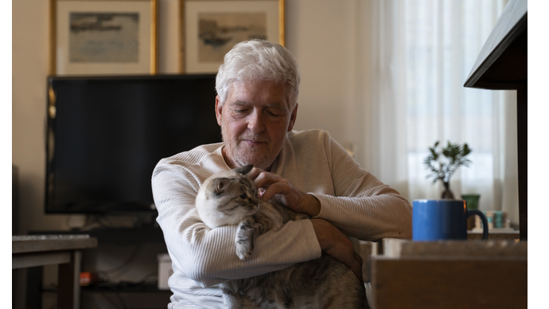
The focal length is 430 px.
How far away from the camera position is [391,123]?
2.97m

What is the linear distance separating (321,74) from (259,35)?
0.53 meters

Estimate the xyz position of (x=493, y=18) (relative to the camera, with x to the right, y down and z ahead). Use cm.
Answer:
(146, -91, 289)

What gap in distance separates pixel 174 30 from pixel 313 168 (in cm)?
226

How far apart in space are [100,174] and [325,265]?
2279 millimetres

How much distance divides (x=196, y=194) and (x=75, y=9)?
262 centimetres

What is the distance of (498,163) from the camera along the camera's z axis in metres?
2.85

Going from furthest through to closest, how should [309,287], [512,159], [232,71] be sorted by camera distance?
[512,159]
[232,71]
[309,287]

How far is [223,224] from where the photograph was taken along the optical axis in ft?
3.28

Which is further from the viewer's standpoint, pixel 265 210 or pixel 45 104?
pixel 45 104

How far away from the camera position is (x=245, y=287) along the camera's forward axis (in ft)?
3.29

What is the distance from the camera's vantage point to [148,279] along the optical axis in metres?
3.07

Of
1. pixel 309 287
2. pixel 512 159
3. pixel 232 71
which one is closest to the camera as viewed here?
pixel 309 287

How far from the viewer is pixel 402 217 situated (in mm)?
1115

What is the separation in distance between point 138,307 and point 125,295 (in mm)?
127

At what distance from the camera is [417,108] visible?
298 cm

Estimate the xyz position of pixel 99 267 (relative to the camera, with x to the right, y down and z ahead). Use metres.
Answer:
(-1.26, 0.82, 3.08)

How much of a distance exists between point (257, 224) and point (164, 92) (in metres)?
2.12

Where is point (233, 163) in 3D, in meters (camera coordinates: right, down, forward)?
(-0.12, 0.03, 1.30)

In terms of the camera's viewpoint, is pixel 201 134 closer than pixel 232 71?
No

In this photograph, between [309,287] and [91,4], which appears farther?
[91,4]

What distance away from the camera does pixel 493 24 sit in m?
2.87

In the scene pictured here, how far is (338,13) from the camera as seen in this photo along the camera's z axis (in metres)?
3.13
